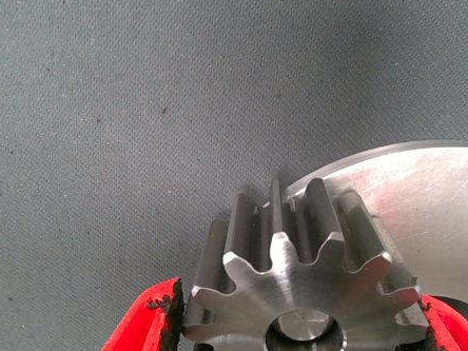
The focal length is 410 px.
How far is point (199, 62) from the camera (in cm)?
10.2
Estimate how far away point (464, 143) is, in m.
0.106
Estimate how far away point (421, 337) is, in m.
0.080
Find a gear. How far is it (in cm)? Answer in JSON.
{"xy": [303, 308], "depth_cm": 7.8}
